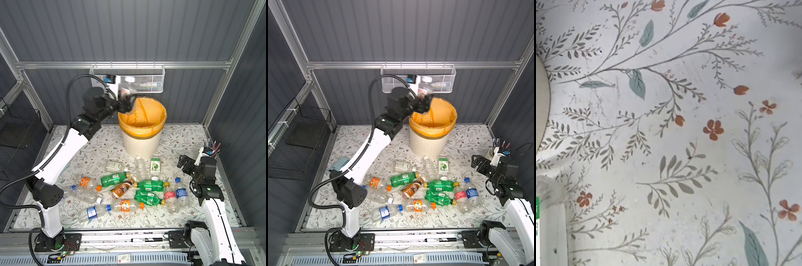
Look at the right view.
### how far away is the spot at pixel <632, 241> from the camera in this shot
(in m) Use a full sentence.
The spot at pixel <632, 241> appears at a camera distance of 0.305 m.

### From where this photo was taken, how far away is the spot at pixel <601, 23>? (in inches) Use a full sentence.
The depth of the spot at pixel <601, 23> is 15.8 in.

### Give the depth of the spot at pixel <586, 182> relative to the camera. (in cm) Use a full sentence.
Measured from the camera, the spot at pixel <586, 182> is 33.7 cm away.

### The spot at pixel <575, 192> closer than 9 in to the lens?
no

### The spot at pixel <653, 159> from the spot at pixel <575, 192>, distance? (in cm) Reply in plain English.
Straight-line distance, the spot at pixel <653, 159> to the spot at pixel <575, 192>: 7.9 cm.

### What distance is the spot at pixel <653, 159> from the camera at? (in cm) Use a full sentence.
Along the camera's viewing axis, the spot at pixel <653, 159> is 32.4 cm out.

